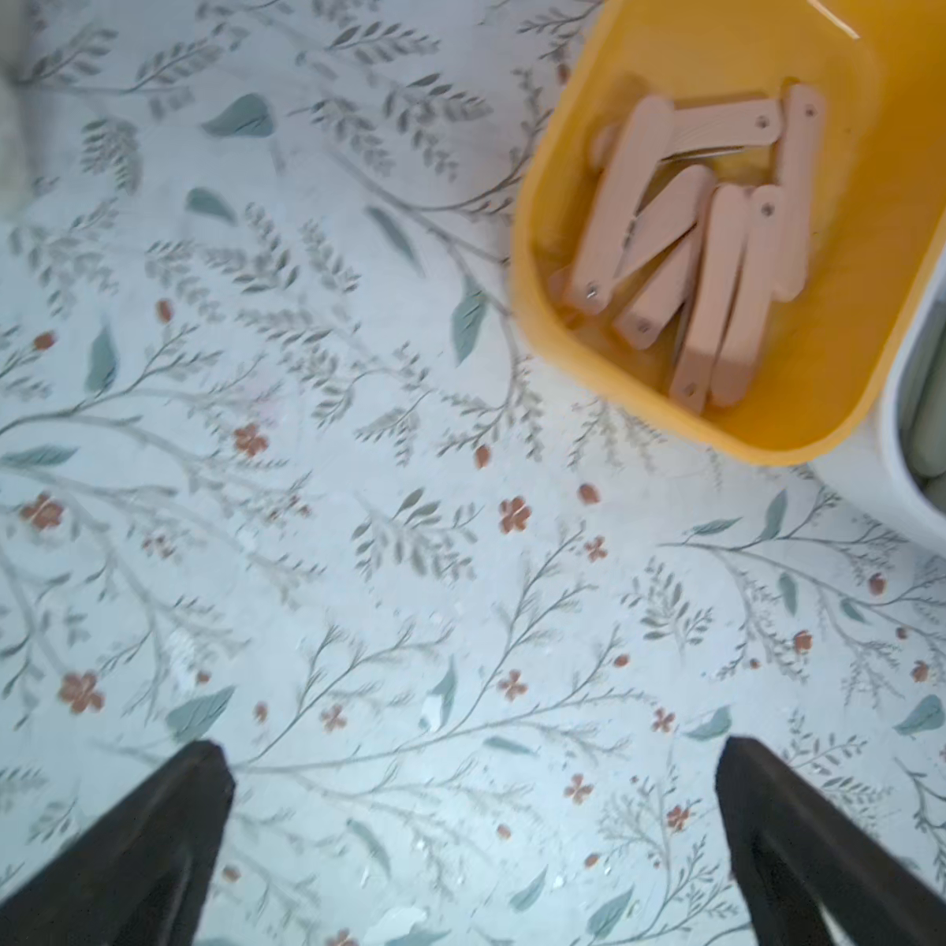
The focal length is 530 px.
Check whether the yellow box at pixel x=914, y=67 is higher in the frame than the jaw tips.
Yes
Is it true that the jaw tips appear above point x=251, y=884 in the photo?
Yes
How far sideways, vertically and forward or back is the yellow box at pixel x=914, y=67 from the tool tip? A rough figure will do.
Right 0.21 m, up 0.14 m, forward 0.25 m
